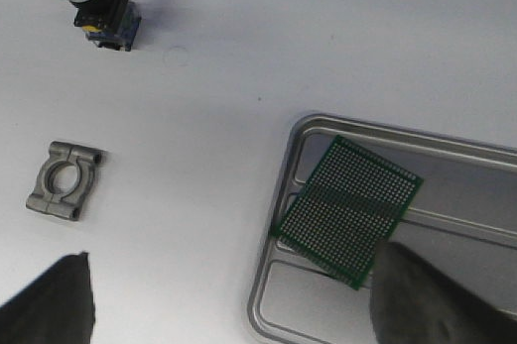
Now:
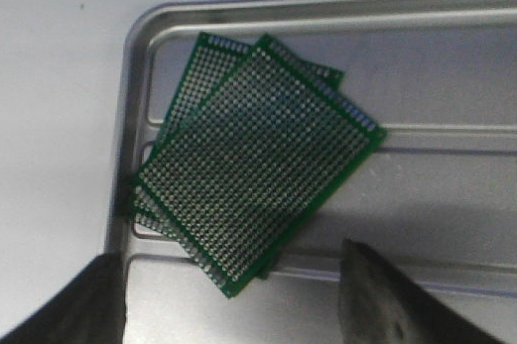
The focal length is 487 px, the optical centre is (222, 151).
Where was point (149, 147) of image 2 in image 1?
[293, 196]
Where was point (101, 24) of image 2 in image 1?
[271, 113]
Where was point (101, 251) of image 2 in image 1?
[255, 253]
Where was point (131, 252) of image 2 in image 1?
[272, 257]
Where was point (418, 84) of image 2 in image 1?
[467, 197]
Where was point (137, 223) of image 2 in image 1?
[279, 241]
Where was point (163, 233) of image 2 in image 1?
[295, 249]
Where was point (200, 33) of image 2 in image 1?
[337, 135]
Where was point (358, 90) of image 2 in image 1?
[431, 192]
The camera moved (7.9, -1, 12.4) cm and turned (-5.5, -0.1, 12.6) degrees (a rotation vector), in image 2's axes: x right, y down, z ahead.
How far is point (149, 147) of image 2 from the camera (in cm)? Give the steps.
Match in image 1: (293, 196)
Lens distortion: small
With the camera's turn undone = (293, 196) rotated by (5.5, 0.1, -12.6) degrees = (297, 133)
Shift in x = 297 - 149 = 148 px
Pixels from centre = 297 - 222 = 75 px
Depth = (focal length * move right - pixels from centre * move ahead) / shift = (487 * 7.9 - 75 * 12.4) / 148 = (3847.3 - 930) / 148 = 2917.3 / 148 = 19.7 cm
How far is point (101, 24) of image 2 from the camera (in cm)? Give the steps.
Match in image 1: (271, 113)
Lens distortion: small
With the camera's turn undone = (271, 113) rotated by (5.5, 0.1, -12.6) degrees = (258, 56)
Shift in x = 258 - 101 = 157 px
Pixels from centre = 258 - 222 = 36 px
Depth = (focal length * move right - pixels from centre * move ahead) / shift = (487 * 7.9 - 36 * 12.4) / 157 = (3847.3 - 446.4) / 157 = 3400.9 / 157 = 21.7 cm
